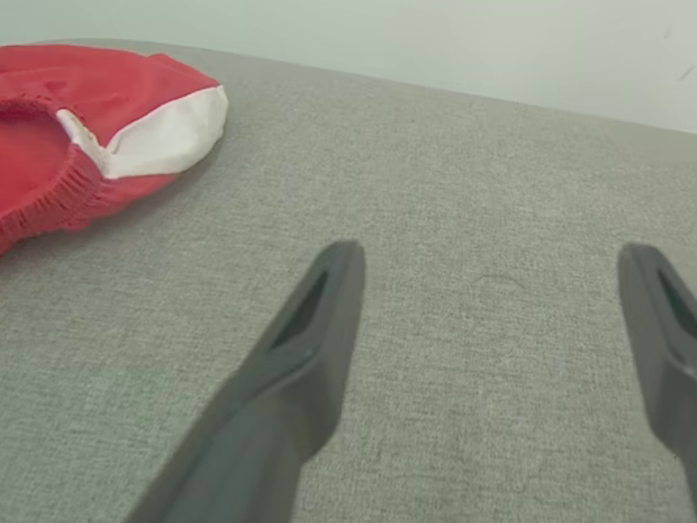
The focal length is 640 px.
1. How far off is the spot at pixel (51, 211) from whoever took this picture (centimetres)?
25.8
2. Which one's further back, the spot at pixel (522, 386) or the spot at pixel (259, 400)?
spot at pixel (522, 386)
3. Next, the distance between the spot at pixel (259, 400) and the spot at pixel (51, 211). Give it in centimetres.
20.6
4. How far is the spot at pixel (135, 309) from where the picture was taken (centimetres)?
25.9
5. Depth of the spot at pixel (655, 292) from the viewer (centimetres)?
8.8
